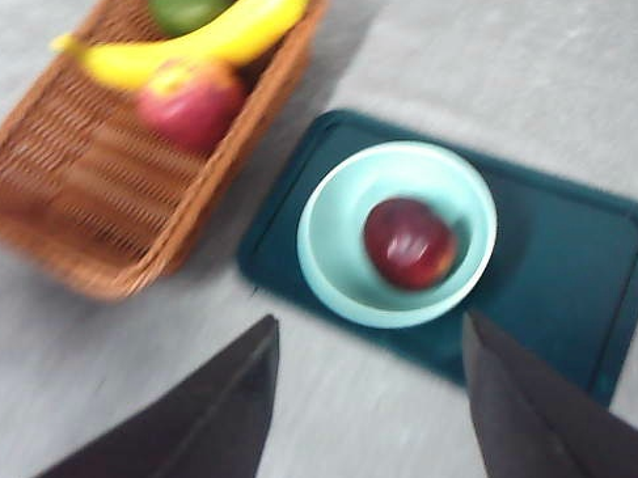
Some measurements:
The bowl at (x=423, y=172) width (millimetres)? 126 mm.
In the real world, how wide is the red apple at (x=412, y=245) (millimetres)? 63 mm.
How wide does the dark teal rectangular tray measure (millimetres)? 158 mm.
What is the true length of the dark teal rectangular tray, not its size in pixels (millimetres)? 270 mm.
